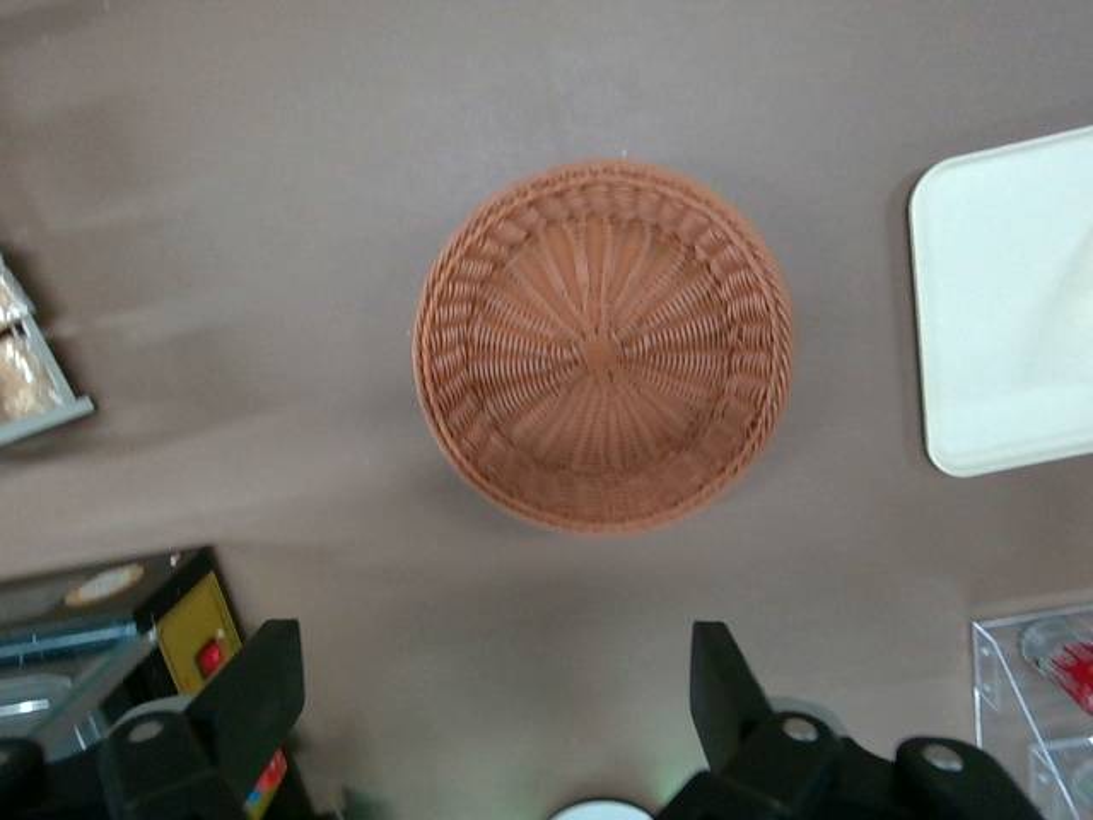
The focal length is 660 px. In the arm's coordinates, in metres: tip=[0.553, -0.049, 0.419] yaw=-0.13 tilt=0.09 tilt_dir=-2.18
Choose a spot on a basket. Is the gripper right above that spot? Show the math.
Basket: pixel (603, 345)
Spot straight below the gripper: (554, 361)
Offset right in the image ≈ 0.042 m
Offset up in the image ≈ 0.013 m
Image right, in the arm's axes = (cos(yaw), sin(yaw)) = (cos(-0.13), sin(-0.13)) = (0.992, -0.130)
Image up, in the arm's axes = (-sin(yaw), cos(yaw)) = (0.130, 0.992)
Move = offset right · image right + offset up · image up = 0.042 · (0.992, -0.130) + 0.013 · (0.130, 0.992) = (0.043, 0.007) m
Goal = tip + move = (0.553, -0.049) + (0.043, 0.007) = (0.596, -0.042) m
Distance to move = √(0.043² + 0.007²) = 0.044 m
Lined up (within 0.02 m)? 0.044 ≥ 0.02, so no
